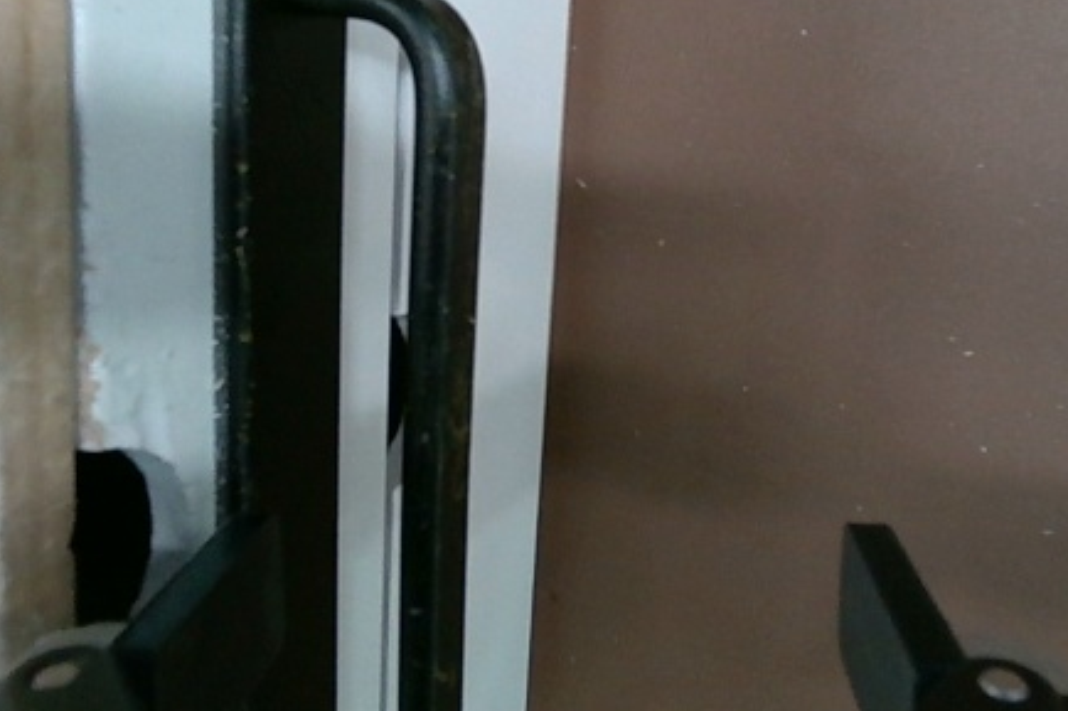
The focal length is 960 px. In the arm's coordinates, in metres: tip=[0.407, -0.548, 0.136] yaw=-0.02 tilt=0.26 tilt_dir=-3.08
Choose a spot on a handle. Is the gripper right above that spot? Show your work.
Handle: pixel (439, 357)
Where the gripper would land: (709, 362)
Error right in the picture: about -0.016 m
Error up in the picture: about 0.041 m
Picture right, in the arm's axes = (cos(yaw), sin(yaw)) = (cos(-0.02), sin(-0.02)) = (1.000, -0.020)
Picture up, in the arm's axes = (-sin(yaw), cos(yaw)) = (0.020, 1.000)
Move = error right * picture right + error up * picture up = -0.016 * (1.000, -0.020) + 0.041 * (0.020, 1.000) = (-0.015, 0.041) m
New position = tip + move = (0.407, -0.548) + (-0.015, 0.041) = (0.392, -0.507) m
Distance to move = sqrt((-0.015)^2 + 0.041^2) = 0.044 m
Lined up (within 0.02 m)? 0.044 >= 0.02, so no
